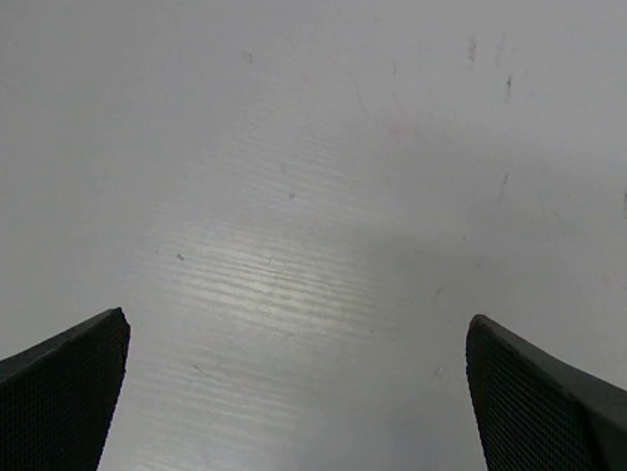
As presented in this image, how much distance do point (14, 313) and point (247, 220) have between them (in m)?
0.13

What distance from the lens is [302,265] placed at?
300mm

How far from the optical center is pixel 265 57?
12.86 inches

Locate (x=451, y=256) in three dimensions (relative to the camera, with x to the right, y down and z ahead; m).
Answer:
(0.071, 0.011, 0.300)

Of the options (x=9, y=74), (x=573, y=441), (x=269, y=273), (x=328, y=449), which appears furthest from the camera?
(x=9, y=74)

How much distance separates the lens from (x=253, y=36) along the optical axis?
1.081ft

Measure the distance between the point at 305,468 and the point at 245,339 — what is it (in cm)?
6.8

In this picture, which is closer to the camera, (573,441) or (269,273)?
(573,441)

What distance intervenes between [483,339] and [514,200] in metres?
0.19

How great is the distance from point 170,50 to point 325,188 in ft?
0.39

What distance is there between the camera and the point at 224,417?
0.28 meters

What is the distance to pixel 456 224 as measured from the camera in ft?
1.00

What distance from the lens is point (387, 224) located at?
0.30 m

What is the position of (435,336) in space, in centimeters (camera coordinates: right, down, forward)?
(6.0, 5.0, 29.1)

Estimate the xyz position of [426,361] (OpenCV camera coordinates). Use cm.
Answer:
(5.6, 6.2, 28.8)

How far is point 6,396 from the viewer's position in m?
0.10

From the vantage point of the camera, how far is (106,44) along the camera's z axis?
330 millimetres

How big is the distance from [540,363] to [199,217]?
0.23 m

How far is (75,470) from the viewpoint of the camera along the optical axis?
119 millimetres

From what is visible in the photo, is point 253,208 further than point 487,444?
Yes

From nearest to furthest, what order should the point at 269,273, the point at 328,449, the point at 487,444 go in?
the point at 487,444 < the point at 328,449 < the point at 269,273

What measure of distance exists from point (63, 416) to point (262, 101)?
0.23 m

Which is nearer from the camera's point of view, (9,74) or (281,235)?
(281,235)
